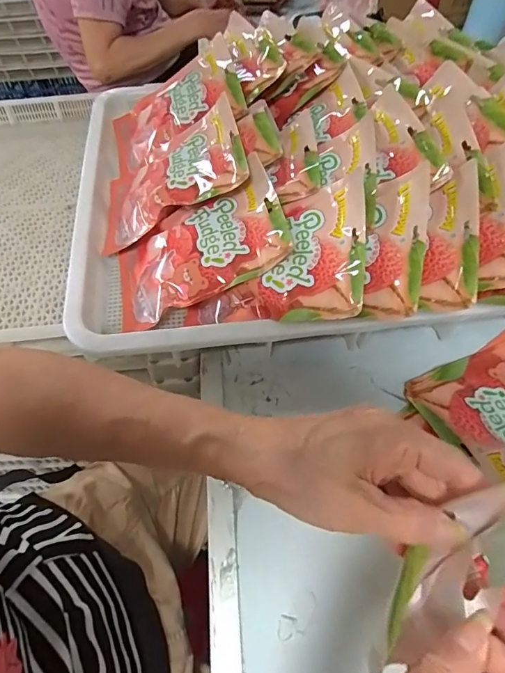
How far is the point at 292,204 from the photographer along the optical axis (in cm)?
47.7

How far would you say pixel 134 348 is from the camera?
0.435 meters

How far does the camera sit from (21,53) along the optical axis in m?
1.376

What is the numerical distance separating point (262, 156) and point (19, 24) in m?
1.344

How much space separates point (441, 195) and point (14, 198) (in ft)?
2.048

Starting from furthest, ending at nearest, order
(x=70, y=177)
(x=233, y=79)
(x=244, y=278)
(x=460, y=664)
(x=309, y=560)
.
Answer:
(x=70, y=177) > (x=233, y=79) > (x=244, y=278) > (x=309, y=560) > (x=460, y=664)

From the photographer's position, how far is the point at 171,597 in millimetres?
466

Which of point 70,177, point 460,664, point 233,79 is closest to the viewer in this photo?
point 460,664

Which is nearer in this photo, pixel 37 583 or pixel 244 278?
pixel 37 583

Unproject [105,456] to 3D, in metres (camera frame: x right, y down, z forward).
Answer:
(-0.089, 0.072, 0.263)

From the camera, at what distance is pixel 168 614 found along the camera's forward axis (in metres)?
0.445

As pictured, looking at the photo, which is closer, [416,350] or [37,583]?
[37,583]

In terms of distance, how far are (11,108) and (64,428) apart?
0.767 meters

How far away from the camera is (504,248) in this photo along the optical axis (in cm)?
40.8

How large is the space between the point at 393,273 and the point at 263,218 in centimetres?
15.3

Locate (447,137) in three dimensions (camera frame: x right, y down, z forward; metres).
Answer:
(0.212, -0.218, 0.474)

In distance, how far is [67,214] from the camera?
2.173ft

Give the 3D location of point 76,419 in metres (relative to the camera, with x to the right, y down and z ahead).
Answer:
(-0.105, 0.049, 0.257)

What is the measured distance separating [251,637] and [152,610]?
121 millimetres

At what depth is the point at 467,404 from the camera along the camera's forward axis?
457 mm

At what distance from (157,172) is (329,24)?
1.144ft

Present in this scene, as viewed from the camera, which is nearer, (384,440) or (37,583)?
(384,440)

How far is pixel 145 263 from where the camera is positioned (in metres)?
0.512
